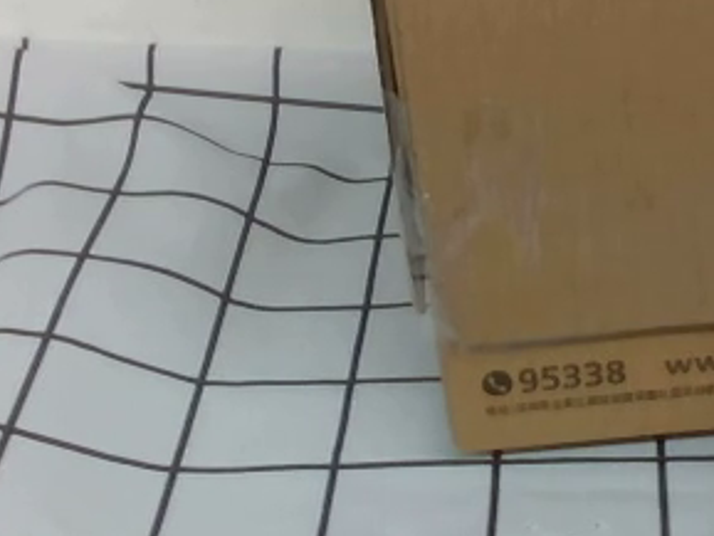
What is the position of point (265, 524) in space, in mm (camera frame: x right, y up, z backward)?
(-26, -73, -424)

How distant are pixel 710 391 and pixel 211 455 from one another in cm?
15.0

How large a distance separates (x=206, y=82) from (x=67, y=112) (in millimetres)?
54

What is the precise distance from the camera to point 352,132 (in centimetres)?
58.9

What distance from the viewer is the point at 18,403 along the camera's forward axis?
1.544ft

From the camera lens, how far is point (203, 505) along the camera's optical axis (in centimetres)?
43.4

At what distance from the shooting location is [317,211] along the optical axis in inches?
21.82

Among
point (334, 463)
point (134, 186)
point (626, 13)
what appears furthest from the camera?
point (134, 186)

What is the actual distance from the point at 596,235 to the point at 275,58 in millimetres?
262

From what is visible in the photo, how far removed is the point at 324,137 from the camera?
0.587 meters

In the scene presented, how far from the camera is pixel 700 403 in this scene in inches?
16.31

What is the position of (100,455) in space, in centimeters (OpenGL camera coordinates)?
(-7.6, -5.6, -45.3)

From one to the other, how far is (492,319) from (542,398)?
34 millimetres

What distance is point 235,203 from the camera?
1.826 feet

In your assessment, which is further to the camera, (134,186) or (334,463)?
(134,186)

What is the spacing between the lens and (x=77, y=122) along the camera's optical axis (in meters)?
0.591

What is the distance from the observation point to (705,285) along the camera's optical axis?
0.388m

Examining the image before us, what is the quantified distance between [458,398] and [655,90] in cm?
11.0

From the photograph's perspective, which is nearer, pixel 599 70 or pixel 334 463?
pixel 599 70

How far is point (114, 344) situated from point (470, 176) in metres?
0.170

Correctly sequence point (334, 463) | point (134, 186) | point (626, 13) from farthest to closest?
point (134, 186) → point (334, 463) → point (626, 13)

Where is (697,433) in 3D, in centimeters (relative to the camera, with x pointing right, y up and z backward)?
(9.9, -4.8, -42.7)

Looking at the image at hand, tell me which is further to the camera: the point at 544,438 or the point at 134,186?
the point at 134,186
